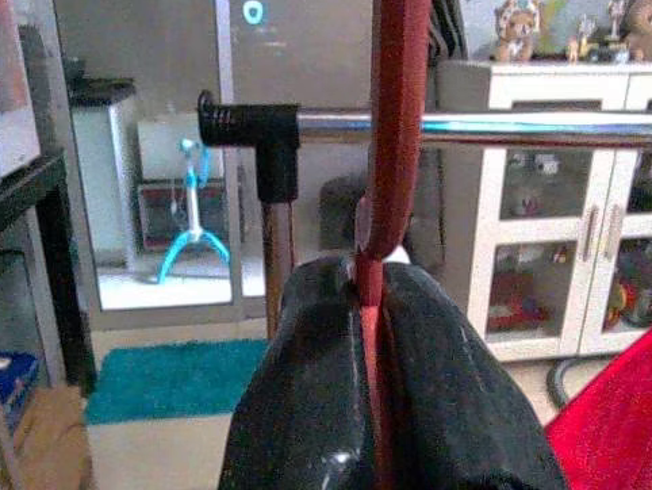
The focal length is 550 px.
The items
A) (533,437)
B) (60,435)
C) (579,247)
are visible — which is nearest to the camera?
(533,437)

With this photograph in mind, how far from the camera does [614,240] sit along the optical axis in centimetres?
135.0

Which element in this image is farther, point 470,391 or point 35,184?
point 35,184

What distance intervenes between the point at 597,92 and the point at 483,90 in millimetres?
261

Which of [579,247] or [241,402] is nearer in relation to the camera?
[241,402]

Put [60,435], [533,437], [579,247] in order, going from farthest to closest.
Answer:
[579,247] > [60,435] > [533,437]

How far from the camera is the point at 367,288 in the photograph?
0.263 ft

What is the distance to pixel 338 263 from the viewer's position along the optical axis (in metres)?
0.090

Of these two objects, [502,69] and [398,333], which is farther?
[502,69]

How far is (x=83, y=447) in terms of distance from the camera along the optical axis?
3.390ft

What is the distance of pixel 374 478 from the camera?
60mm

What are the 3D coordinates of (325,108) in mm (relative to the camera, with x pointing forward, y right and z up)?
(302, -1, 75)

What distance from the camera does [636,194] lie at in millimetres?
1378

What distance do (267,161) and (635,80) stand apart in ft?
4.021

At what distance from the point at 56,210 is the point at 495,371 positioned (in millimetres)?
1262

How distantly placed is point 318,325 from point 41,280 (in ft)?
4.293

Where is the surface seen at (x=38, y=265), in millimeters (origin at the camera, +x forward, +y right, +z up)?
(1201, -634, -47)

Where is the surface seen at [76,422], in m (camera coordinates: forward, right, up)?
(1.014, -0.461, -0.329)

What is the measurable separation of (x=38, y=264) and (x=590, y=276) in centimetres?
131.0

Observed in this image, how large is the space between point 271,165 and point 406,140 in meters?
0.249

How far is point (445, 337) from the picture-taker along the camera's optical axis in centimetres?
7.2

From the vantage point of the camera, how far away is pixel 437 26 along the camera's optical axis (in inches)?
55.40

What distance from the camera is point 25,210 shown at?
98.4cm
